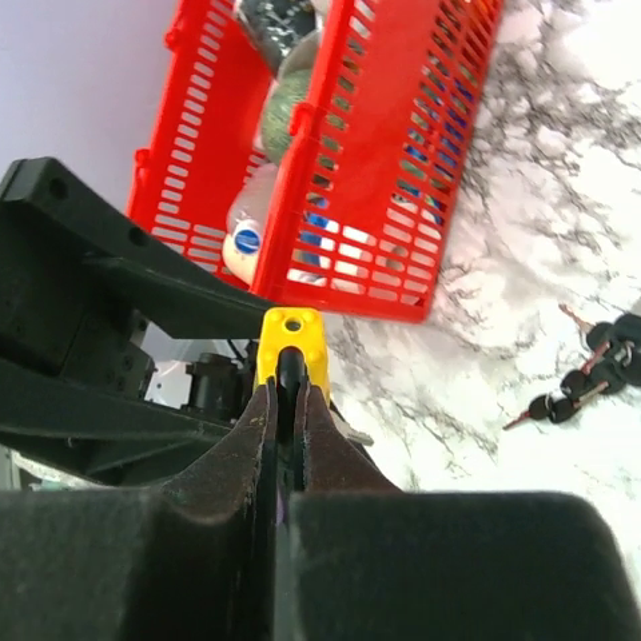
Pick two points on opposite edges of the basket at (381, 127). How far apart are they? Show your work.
Real size ≈ 35.8 cm
Edge pixels: (163, 99), (462, 169)
Size in pixels = √((462 - 163)² + (169 - 99)²) = 307 px
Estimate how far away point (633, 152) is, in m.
0.433
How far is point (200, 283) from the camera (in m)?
0.208
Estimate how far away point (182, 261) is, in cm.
20.8
